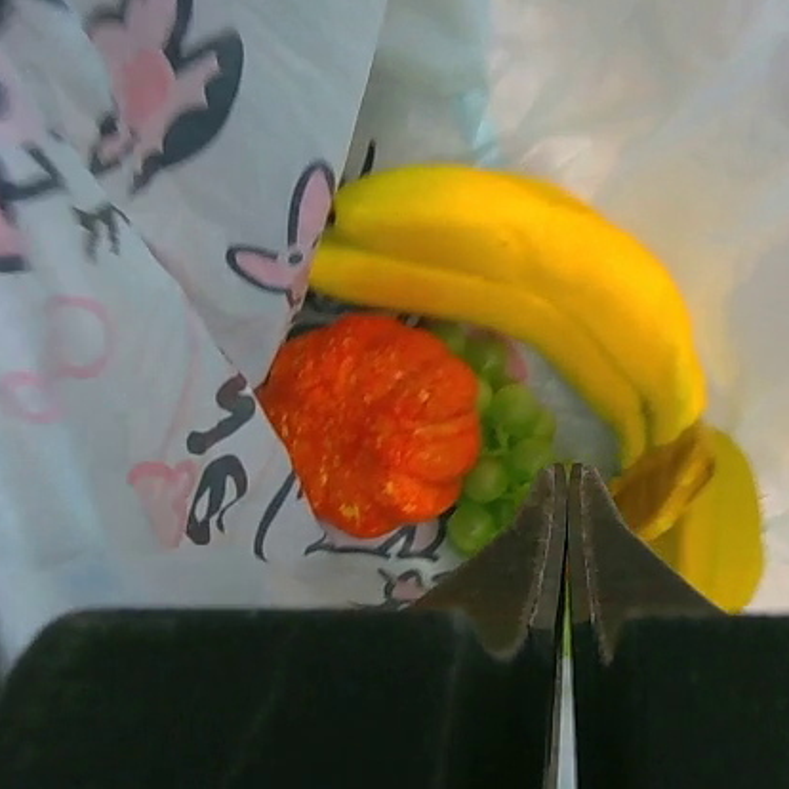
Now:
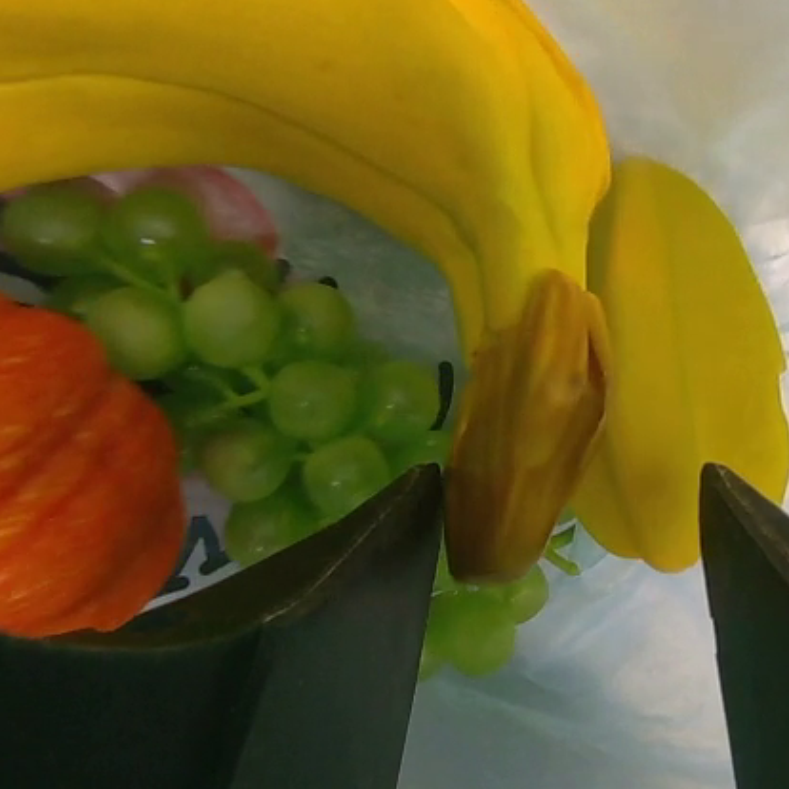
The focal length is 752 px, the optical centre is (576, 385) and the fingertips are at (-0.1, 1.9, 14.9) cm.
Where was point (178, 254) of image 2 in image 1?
[495, 370]
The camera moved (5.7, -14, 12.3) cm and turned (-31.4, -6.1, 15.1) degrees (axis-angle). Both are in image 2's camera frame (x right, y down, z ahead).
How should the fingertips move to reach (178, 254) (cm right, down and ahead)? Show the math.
Match in image 1: (495, 370)
Lens distortion: small
Without the rotation = (495, 370) rotated by (31.4, 6.1, -15.1) degrees = (507, -71)
Shift in x = 507 - 178 = 329 px
Pixels from centre = 507 - 576 = -69 px
Depth = (focal length * move right - pixels from centre * move ahead) / shift = (752 * 5.7 - (-69) * 12.3) / 329 = (4286.4 - (-848.7)) / 329 = 5135.1 / 329 = 15.6 cm
Right of the camera: about -8.4 cm
Down from the camera: about -2.8 cm
Offset = (right, down, depth) - fingertips = (-8.4, -2.8, 15.6) - (-0.1, 1.9, 14.9) = (-8.3, -4.7, 0.7) cm
Between the fingers? no
